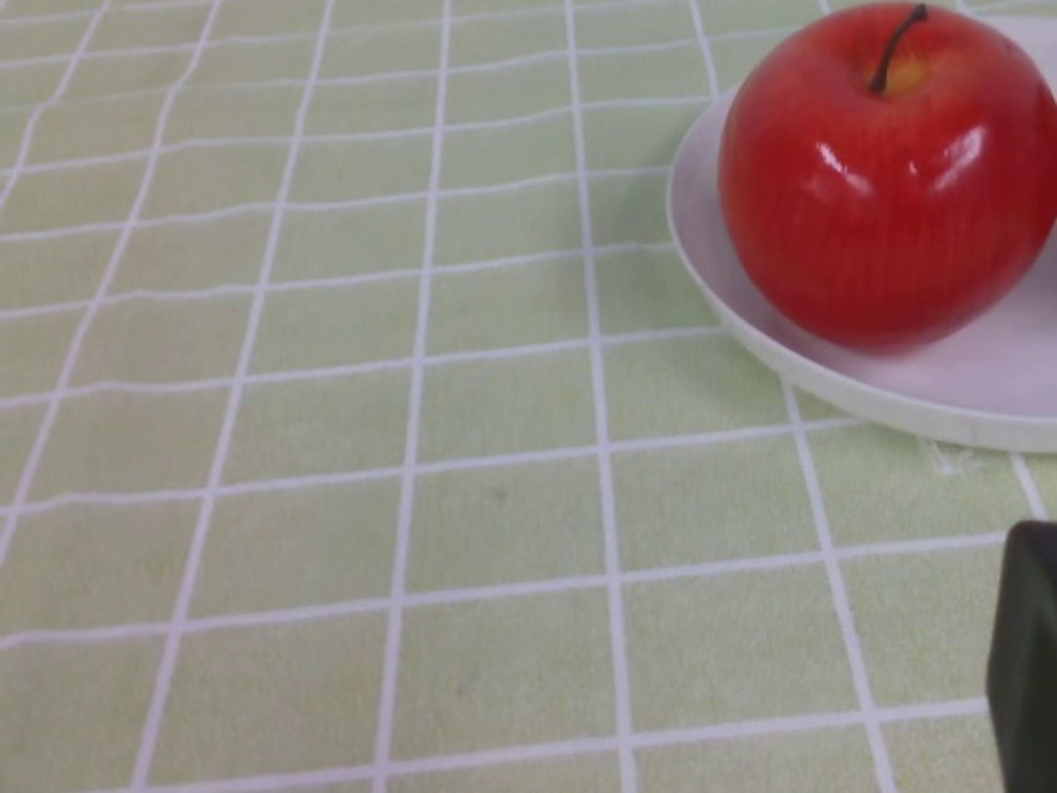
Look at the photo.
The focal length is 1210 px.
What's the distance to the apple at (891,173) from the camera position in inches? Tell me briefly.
Close to 10.3 inches.
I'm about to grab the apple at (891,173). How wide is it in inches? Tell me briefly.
Close to 3.2 inches.
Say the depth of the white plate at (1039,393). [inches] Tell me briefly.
About 11.7 inches from the camera.
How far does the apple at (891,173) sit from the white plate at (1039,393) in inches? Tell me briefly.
Roughly 2.9 inches in a straight line.
